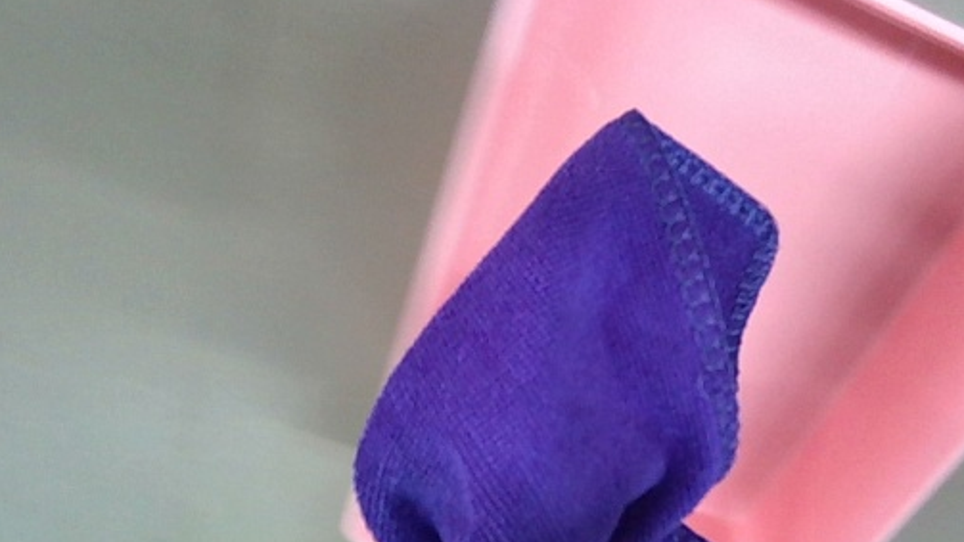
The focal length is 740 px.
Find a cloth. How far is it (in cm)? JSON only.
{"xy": [552, 424], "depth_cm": 12.5}
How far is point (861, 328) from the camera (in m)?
0.40
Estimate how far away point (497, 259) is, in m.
0.14
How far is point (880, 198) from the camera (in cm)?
35.5
